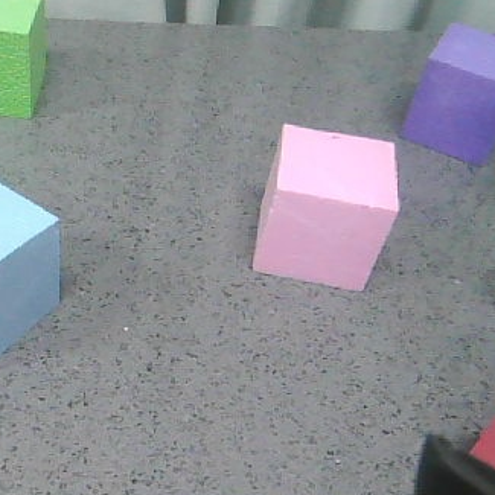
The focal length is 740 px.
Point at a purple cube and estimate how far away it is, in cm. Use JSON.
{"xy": [472, 81], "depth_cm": 47.3}
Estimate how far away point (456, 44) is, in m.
0.490
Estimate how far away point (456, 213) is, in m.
0.471
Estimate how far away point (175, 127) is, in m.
0.507
